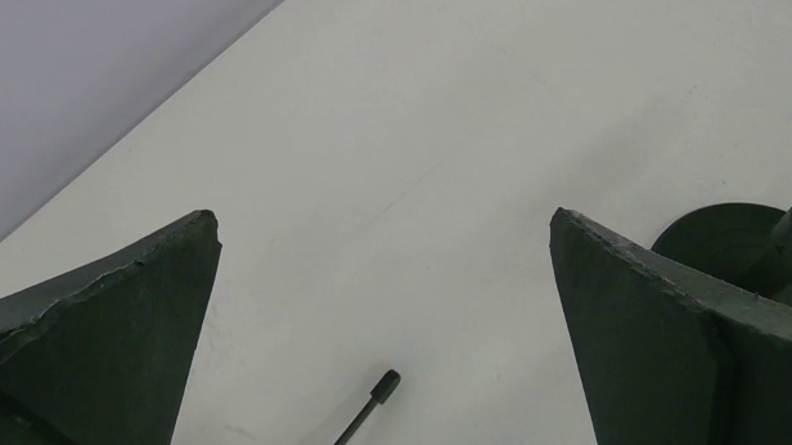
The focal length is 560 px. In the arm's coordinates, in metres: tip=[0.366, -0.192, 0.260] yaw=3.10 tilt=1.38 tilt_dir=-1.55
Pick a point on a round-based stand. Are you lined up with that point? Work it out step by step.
Round-based stand: pixel (716, 239)
Spot straight below the gripper: (514, 356)
Gap right in the picture ≈ 0.127 m
Gap up in the picture ≈ 0.056 m
Picture right, in the arm's axes = (cos(yaw), sin(yaw)) = (cos(3.10), sin(3.10)) = (-0.999, 0.042)
Picture up, in the arm's axes = (-sin(yaw), cos(yaw)) = (-0.042, -0.999)
Move = gap right × picture right + gap up × picture up = 0.127 × (-0.999, 0.042) + 0.056 × (-0.042, -0.999) = (-0.129, -0.051) m
Target = tip + move = (0.366, -0.192) + (-0.129, -0.051) = (0.237, -0.243) m
Distance to move = √((-0.129)² + (-0.051)²) = 0.139 m
Lined up (within 0.02 m)? 0.139 ≥ 0.02, so no
